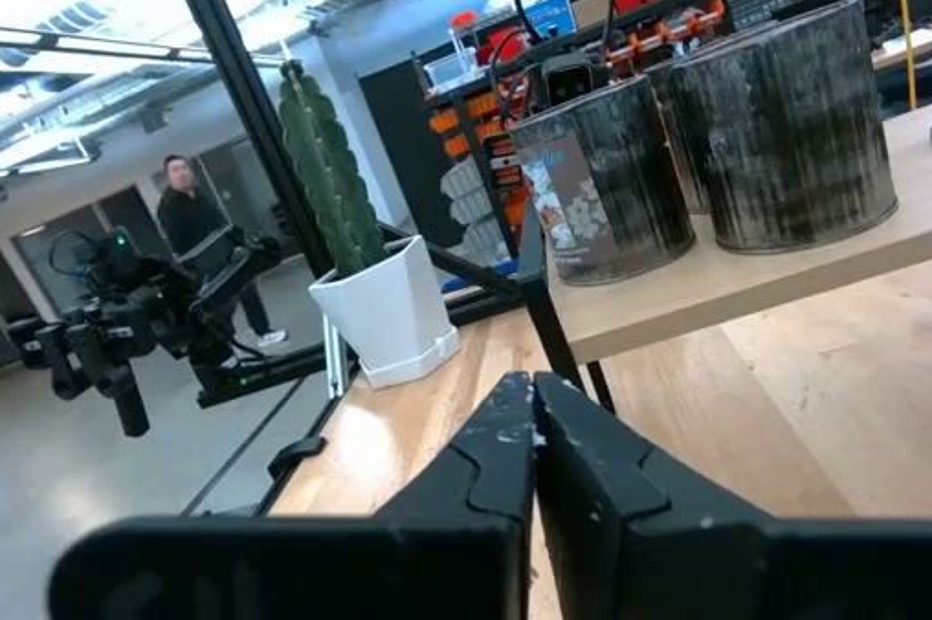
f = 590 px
How wide should I open the fingers to get around the white pot in inches?
Answer: 4.7 in
Compute the depth of the white pot in camera coordinates. Report lengths in inches.
Answer: 25.9 in
